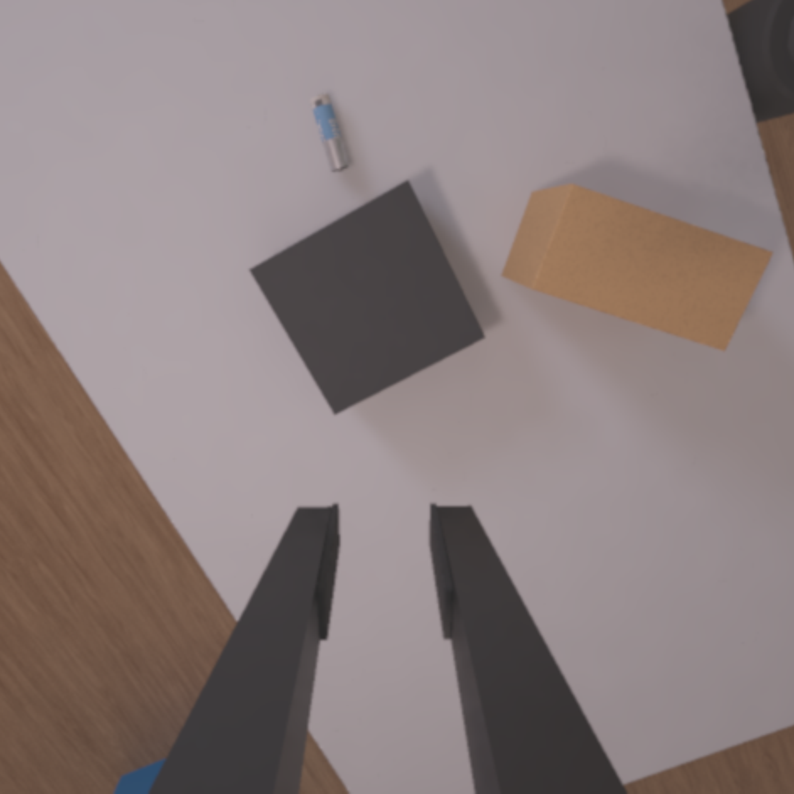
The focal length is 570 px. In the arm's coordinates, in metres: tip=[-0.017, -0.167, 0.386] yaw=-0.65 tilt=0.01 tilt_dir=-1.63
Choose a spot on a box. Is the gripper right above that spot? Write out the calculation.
Box: pixel (370, 299)
Going straight down, the gripper lands at: (379, 312)
Offset right in the image ≈ -0.007 m
Offset up in the image ≈ 0.010 m
Image right, in the arm's axes = (cos(yaw), sin(yaw)) = (cos(-0.65), sin(-0.65)) = (0.796, -0.605)
Image up, in the arm's axes = (-sin(yaw), cos(yaw)) = (0.605, 0.796)
Move = offset right × image right + offset up × image up = -0.007 × (0.796, -0.605) + 0.010 × (0.605, 0.796) = (0.000, 0.012) m
New position = tip + move = (-0.017, -0.167) + (0.000, 0.012) = (-0.017, -0.155) m
Length of the move = √(0.000² + 0.012²) = 0.012 m
Lined up (within 0.02 m)? 0.012 < 0.02, so yes
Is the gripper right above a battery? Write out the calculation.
Battery: pixel (329, 132)
Going straight down, the gripper lands at: (379, 312)
Offset right in the image ≈ -0.035 m
Offset up in the image ≈ 0.123 m
Image right, in the arm's axes = (cos(yaw), sin(yaw)) = (cos(-0.65), sin(-0.65)) = (0.796, -0.605)
Image up, in the arm's axes = (-sin(yaw), cos(yaw)) = (0.605, 0.796)
Move = offset right × image right + offset up × image up = -0.035 × (0.796, -0.605) + 0.123 × (0.605, 0.796) = (0.047, 0.119) m
New position = tip + move = (-0.017, -0.167) + (0.047, 0.119) = (0.030, -0.048) m
Length of the move = √(0.047² + 0.119²) = 0.128 m
Lined up (within 0.02 m)? 0.128 ≥ 0.02, so no
